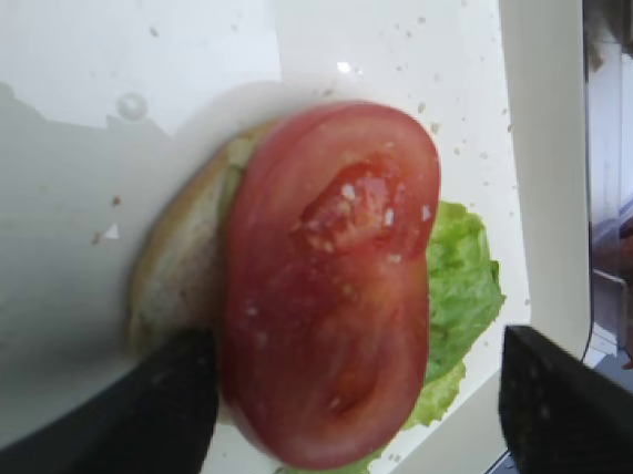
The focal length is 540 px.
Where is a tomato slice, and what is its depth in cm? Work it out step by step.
Position in the image: (334, 282)
Endpoints: (315, 468), (340, 103)
Apparent size = √((340 − 315)² + (468 − 103)²) = 366 px
True size ≈ 8.9 cm
Distance from the camera = focal length × true size ÷ apparent size = 540 × 8.9 ÷ 366 = 13.1 cm
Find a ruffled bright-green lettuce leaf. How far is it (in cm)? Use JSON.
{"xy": [460, 282], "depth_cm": 16.8}
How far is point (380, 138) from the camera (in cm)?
13.1
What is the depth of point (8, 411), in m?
0.121
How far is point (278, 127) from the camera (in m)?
0.123
